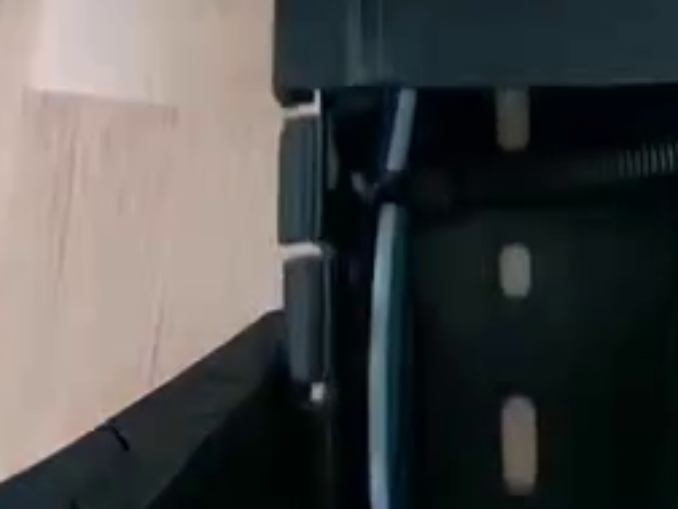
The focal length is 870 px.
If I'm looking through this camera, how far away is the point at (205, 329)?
About 5.3in.
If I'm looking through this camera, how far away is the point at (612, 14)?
About 3.3in.
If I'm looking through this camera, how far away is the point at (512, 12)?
About 3.4in.
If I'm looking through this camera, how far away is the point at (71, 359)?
About 5.5in.
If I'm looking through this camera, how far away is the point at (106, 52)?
About 5.6in.
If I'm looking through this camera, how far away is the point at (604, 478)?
About 3.8in.
